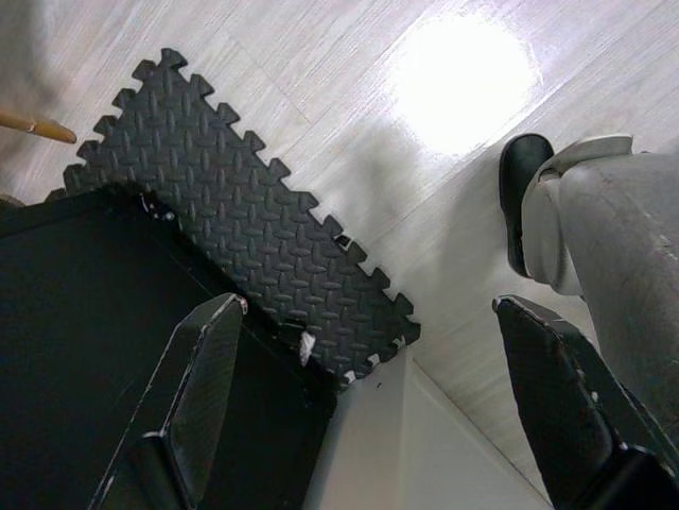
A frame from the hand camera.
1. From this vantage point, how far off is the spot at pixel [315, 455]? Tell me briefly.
Approximately 21.6 inches.
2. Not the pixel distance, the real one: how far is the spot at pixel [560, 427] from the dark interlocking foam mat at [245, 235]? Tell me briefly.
About 22.7 inches, straight-line.
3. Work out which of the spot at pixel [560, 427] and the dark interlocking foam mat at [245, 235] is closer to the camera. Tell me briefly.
Going with the spot at pixel [560, 427].
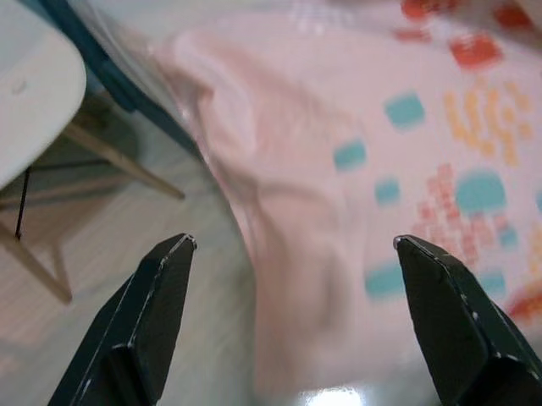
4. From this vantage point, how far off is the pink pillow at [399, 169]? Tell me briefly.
Approximately 10.4 inches.
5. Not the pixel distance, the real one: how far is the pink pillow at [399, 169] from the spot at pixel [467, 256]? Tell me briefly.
About 3.1 inches, straight-line.
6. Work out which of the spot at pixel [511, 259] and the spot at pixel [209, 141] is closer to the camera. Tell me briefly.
Going with the spot at pixel [511, 259].
